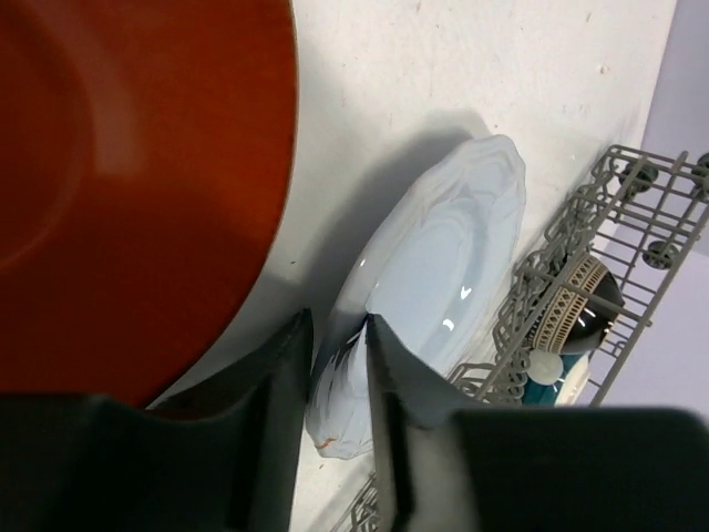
Behind point 127,294, at a greater camera distance, sits point 646,166, by 31.0 cm.
In camera coordinates, point 85,331 has a depth of 8.0 cm.
The distance separating point 80,155 and point 410,109 is roughly 10.1 cm.
Straight-line distance, point 646,166 to point 557,152: 17.3 cm.
From where the picture was taken, point 49,327 is about 7.7 cm away.
Measured point to point, point 85,331 and point 127,294 are 1.0 cm apart.
Seen from the camera, point 410,109 lies at a depth of 14.2 cm.
